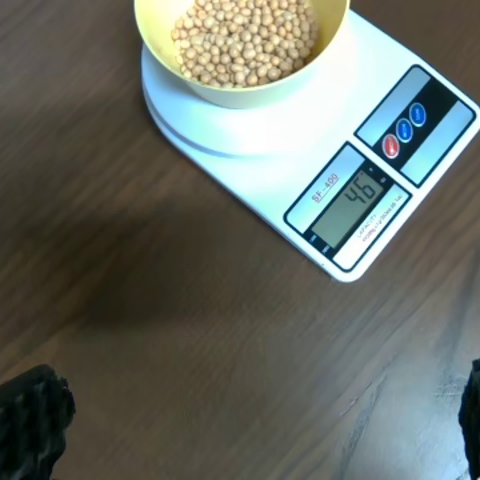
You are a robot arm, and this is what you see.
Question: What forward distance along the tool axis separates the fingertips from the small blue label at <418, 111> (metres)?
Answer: 0.224 m

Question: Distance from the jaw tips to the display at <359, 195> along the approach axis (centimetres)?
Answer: 19.1 cm

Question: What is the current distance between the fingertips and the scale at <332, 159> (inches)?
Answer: 8.2 in

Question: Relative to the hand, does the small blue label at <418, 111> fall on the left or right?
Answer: right

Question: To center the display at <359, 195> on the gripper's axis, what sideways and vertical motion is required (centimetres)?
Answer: 5.9 cm right and 2.4 cm down

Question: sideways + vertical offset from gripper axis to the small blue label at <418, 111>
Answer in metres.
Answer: 0.100 m right and 0.023 m up

